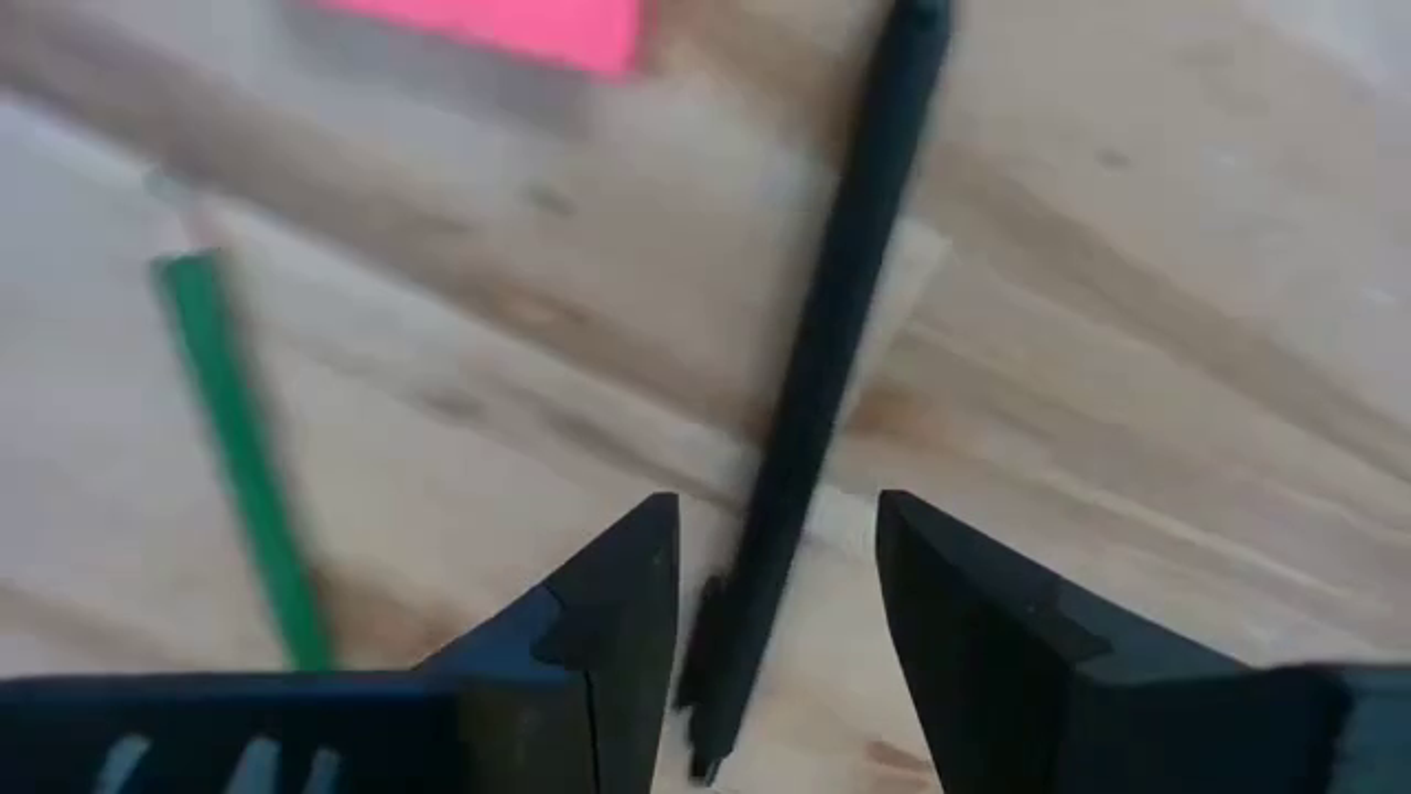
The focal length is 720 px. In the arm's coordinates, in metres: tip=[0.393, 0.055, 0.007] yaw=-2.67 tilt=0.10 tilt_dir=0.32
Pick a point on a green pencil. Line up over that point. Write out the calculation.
Green pencil: at (239, 442)
Where the gripper would land: (790, 487)
Gap right in the image ≈ -0.094 m
Gap up in the image ≈ 0.007 m
Image right, in the arm's axes = (cos(yaw), sin(yaw)) = (cos(-2.67), sin(-2.67)) = (-0.891, -0.454)
Image up, in the arm's axes = (-sin(yaw), cos(yaw)) = (0.454, -0.891)
Move = gap right × image right + gap up × image up = -0.094 × (-0.891, -0.454) + 0.007 × (0.454, -0.891) = (0.087, 0.036) m
New position = tip + move = (0.393, 0.055) + (0.087, 0.036) = (0.480, 0.091) m
Distance to move = √(0.087² + 0.036²) = 0.094 m
Lined up before the move (within 0.02 m)? 0.094 ≥ 0.02, so no
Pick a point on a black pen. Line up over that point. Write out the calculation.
Black pen: at (827, 331)
Where the gripper would land: (790, 487)
Gap right in the image ≈ 0.005 m
Gap up in the image ≈ 0.027 m
Image right, in the arm's axes = (cos(yaw), sin(yaw)) = (cos(-2.67), sin(-2.67)) = (-0.891, -0.454)
Image up, in the arm's axes = (-sin(yaw), cos(yaw)) = (0.454, -0.891)
Move = gap right × image right + gap up × image up = 0.005 × (-0.891, -0.454) + 0.027 × (0.454, -0.891) = (0.008, -0.026) m
New position = tip + move = (0.393, 0.055) + (0.008, -0.026) = (0.401, 0.029) m
Distance to move = √(0.008² + (-0.026)²) = 0.027 m
Lined up before the move (within 0.02 m)? 0.027 ≥ 0.02, so no
